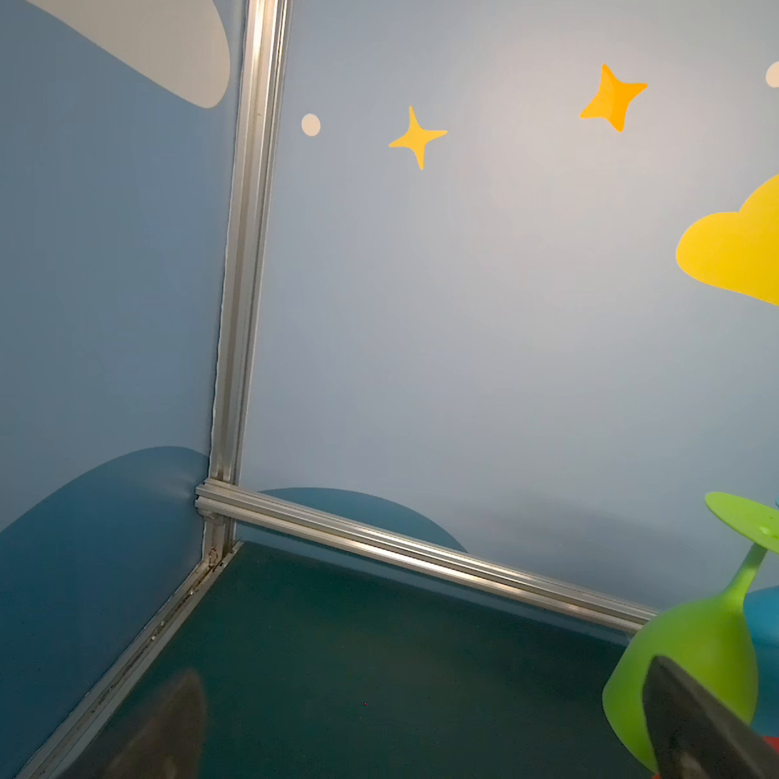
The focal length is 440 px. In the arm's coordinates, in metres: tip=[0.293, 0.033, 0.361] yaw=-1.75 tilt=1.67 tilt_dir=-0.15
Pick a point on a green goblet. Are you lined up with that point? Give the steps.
Green goblet: pixel (700, 631)
Spot straight below the gripper: below the picture
Offset right in the picture ≈ 0.208 m
Offset up in the picture ≈ 0.145 m
Picture right, in the arm's axes = (cos(yaw), sin(yaw)) = (cos(-1.75), sin(-1.75)) = (-0.178, -0.984)
Picture up, in the arm's axes = (-sin(yaw), cos(yaw)) = (0.984, -0.178)
Move = offset right × picture right + offset up × picture up = 0.208 × (-0.178, -0.984) + 0.145 × (0.984, -0.178) = (0.106, -0.230) m
Target = tip + move = (0.293, 0.033) + (0.106, -0.230) = (0.399, -0.197) m
Distance to move = √(0.106² + (-0.230)²) = 0.253 m
Lined up (within 0.02 m)? 0.253 ≥ 0.02, so no
